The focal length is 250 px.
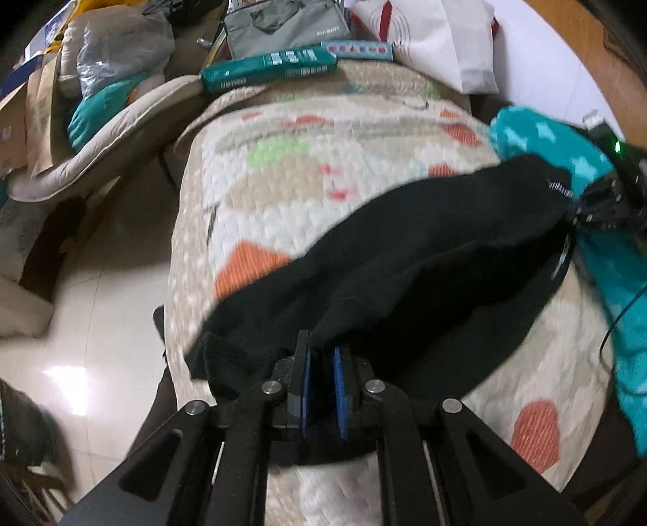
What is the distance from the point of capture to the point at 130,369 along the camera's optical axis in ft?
1.547

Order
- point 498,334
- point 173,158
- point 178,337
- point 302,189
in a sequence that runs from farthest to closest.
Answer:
point 173,158 > point 302,189 > point 178,337 > point 498,334

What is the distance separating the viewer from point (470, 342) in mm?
156

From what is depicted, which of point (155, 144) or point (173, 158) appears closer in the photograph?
point (155, 144)

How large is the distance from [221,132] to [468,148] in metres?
0.470

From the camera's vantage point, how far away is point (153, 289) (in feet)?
1.965

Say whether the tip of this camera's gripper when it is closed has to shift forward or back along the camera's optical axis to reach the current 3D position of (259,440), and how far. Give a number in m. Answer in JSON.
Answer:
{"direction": "back", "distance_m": 0.077}

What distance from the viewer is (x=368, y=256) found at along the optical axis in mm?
189

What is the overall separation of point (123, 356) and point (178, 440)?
68.6 cm

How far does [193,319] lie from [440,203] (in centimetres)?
26.1

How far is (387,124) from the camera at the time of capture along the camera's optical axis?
0.388 metres

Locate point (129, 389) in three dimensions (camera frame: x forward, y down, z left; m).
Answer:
(0.443, 0.299, 0.498)

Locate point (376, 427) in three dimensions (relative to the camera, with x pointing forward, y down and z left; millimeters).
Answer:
(62, 46, -16)

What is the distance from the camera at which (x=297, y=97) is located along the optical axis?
0.494 meters

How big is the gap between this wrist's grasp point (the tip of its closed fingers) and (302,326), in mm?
33

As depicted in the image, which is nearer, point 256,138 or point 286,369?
point 286,369

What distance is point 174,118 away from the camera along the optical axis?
0.407 m

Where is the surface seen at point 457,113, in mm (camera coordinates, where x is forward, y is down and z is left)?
(471, -407, -347)

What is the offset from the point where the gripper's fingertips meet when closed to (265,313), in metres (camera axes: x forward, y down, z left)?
(0.037, -0.007, 0.039)

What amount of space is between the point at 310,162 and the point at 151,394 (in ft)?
2.033

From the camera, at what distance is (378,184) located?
29.5 cm

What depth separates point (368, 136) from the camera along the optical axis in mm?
371

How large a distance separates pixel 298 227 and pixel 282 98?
1.486 feet

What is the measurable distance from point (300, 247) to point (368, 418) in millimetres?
185

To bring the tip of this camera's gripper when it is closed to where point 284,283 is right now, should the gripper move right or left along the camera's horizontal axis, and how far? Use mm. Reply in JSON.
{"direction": "left", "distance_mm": 27}

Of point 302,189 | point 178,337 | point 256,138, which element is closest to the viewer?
point 178,337

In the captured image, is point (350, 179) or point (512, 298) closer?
point (512, 298)
